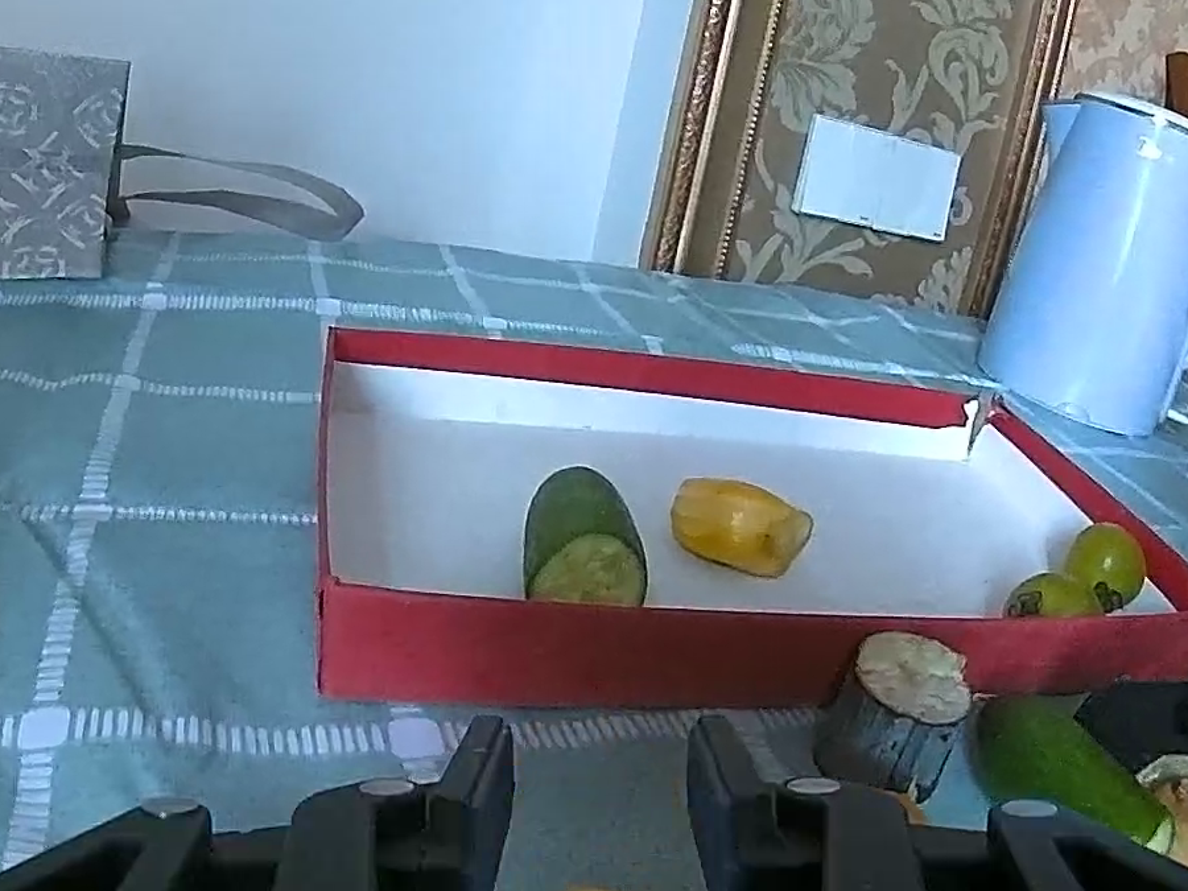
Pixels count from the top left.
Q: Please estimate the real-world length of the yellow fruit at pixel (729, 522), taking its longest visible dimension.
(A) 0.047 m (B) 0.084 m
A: A
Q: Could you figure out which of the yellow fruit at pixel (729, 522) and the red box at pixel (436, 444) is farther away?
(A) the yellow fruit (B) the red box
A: B
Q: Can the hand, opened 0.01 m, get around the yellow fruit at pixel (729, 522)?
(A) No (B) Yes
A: A
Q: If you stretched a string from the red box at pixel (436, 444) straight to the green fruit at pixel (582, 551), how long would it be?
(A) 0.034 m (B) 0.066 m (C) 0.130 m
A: C
